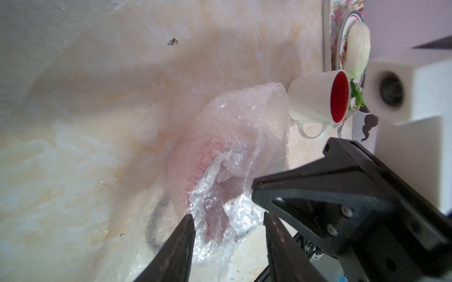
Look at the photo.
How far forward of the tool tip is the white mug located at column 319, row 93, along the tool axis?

7.7 inches

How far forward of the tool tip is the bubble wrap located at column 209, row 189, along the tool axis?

1.3 inches

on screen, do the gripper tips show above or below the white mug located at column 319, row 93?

below

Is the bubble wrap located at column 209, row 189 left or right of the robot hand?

left

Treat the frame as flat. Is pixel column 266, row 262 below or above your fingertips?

below

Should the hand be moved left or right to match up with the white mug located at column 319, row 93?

right

